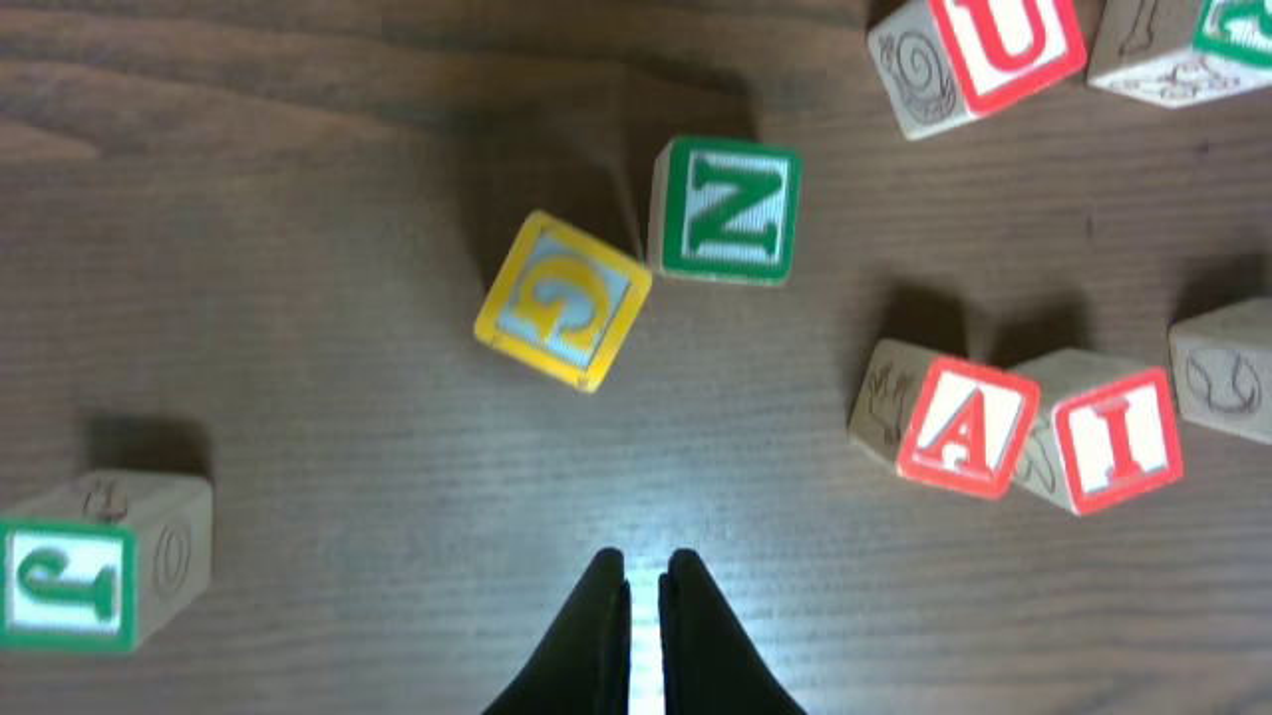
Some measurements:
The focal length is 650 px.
**Locate the block at x=108, y=539 first; is the cube at x=571, y=286 on its left or right side in the image?**
Right.

**Using the block at x=108, y=539 as the origin, is the cube at x=571, y=286 up or down along the image's vertical axis?**
Up.

**Fingers open to 2in. Is the cube at x=571, y=286 too wide for them?**
No.

